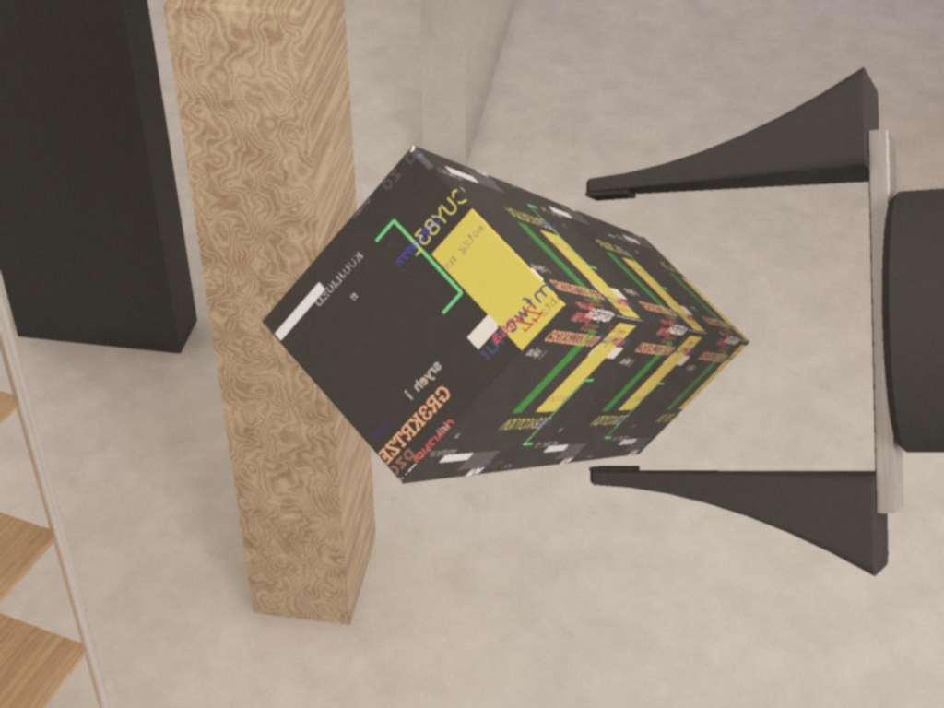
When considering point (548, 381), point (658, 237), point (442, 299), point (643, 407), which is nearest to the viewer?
point (442, 299)

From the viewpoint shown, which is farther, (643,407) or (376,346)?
(643,407)

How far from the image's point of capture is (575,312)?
35.5 cm

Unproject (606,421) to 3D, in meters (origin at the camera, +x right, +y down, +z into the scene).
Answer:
(0.047, 0.024, 0.479)

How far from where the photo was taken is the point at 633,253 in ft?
1.672

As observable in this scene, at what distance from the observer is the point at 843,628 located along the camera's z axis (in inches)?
68.30

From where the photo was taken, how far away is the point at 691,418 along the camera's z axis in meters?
2.035

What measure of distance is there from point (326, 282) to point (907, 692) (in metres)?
1.468

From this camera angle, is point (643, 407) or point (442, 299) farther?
point (643, 407)

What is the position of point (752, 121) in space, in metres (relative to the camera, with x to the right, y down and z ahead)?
(0.551, -0.457, 2.706)

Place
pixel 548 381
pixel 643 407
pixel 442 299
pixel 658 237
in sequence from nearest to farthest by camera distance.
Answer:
pixel 442 299 → pixel 548 381 → pixel 643 407 → pixel 658 237

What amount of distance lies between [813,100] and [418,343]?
5.92 inches

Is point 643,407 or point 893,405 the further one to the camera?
point 643,407

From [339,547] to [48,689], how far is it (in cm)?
44.4

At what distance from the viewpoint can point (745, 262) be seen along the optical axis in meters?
2.341

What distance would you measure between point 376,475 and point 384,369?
158.9 cm

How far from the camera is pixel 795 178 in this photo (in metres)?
0.435

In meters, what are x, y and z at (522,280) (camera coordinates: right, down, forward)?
(0.013, -0.019, 0.351)

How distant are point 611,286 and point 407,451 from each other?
0.093 m

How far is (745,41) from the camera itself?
296.5 centimetres

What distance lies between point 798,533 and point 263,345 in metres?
1.088

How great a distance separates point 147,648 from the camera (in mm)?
1706

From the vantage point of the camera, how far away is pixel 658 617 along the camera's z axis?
5.732ft
